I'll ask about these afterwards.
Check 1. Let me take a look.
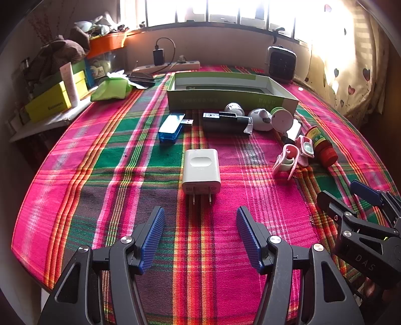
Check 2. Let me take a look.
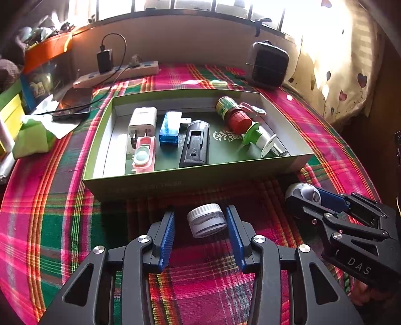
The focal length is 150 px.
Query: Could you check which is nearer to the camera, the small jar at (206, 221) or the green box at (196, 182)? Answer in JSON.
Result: {"result": "small jar"}
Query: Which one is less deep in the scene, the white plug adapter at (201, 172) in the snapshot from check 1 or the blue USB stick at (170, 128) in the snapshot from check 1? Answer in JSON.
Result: {"result": "white plug adapter"}
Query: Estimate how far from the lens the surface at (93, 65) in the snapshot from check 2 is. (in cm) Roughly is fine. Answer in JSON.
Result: {"result_cm": 37}
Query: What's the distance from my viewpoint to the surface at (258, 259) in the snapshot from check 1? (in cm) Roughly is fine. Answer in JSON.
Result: {"result_cm": 6}
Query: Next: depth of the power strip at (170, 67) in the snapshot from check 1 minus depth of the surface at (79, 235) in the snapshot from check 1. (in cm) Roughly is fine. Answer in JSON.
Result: {"result_cm": 36}
